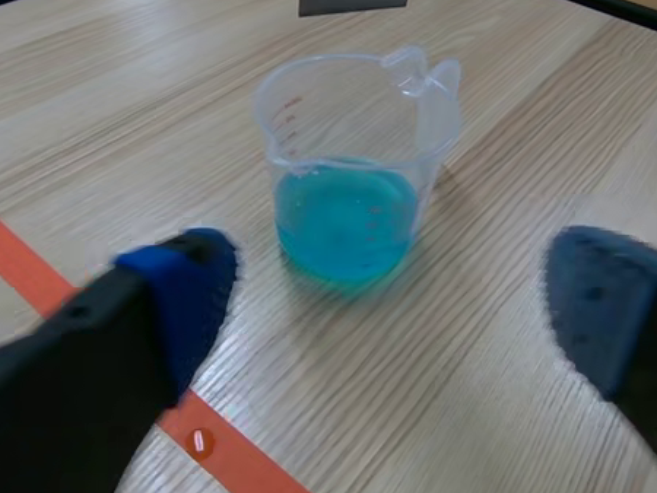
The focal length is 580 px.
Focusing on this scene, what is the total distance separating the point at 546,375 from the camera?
0.877 feet

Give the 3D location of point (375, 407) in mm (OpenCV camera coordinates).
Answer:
(21, 71, 253)

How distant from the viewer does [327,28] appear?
1.593 ft

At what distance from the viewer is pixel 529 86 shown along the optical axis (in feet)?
1.448

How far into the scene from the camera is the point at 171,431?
242 millimetres

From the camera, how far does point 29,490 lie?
2.95 inches

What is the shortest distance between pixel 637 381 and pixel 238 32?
445 millimetres

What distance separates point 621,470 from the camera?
23.8 cm

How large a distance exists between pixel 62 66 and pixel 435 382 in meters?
0.352

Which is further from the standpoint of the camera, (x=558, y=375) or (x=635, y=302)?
(x=558, y=375)

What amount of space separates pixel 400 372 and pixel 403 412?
0.019 meters

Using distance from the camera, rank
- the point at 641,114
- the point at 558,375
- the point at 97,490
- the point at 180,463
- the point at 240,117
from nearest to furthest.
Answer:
the point at 97,490
the point at 180,463
the point at 558,375
the point at 240,117
the point at 641,114

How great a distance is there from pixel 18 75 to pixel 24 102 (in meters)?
0.037

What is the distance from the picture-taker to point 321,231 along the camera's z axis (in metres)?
0.270

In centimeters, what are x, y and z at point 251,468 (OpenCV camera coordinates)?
(-3.1, 8.9, 23.3)

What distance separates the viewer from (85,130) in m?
0.374

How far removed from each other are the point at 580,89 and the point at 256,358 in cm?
34.0

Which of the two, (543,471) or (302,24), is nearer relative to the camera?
(543,471)

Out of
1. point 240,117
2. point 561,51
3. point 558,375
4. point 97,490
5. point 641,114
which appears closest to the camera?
point 97,490

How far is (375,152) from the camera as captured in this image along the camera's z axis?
12.99 inches

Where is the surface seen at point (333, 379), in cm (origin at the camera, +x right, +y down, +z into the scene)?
(0.2, 6.0, 26.2)

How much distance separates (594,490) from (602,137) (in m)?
0.260

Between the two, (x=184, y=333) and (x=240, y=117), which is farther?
(x=240, y=117)
